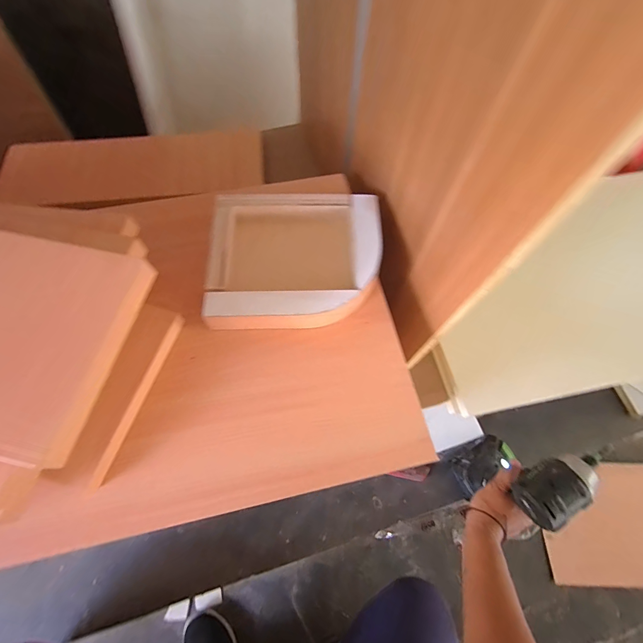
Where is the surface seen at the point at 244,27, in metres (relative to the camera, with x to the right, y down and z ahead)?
(-0.178, -0.680, 0.746)

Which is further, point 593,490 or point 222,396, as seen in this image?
point 593,490

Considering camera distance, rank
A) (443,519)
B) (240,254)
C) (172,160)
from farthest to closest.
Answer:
(443,519), (172,160), (240,254)

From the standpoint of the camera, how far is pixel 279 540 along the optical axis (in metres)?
0.588

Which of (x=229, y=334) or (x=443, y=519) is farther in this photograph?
(x=443, y=519)

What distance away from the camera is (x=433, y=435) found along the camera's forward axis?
65.1cm

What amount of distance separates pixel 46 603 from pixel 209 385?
0.590m

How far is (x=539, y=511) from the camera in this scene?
1.372 ft

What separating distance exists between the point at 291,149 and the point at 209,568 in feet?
2.657

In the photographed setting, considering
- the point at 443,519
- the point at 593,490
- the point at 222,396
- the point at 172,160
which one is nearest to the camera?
the point at 222,396

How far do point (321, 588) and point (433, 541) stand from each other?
0.940 feet

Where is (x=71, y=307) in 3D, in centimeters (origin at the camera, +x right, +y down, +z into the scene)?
(-18.9, -1.1, 24.3)

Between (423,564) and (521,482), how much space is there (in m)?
0.475

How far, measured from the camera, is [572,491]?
0.416 metres

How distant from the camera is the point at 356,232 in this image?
347 mm

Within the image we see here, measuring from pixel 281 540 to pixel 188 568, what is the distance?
0.543 ft

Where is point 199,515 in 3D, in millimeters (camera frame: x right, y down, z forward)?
(-102, 162, 269)

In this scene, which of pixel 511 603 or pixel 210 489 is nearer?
pixel 210 489

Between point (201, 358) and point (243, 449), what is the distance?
96 millimetres

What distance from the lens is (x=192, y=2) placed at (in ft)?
2.229

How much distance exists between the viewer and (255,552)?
22.83 inches

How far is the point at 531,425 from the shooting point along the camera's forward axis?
67.8 centimetres

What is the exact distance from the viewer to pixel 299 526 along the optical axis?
0.596 m
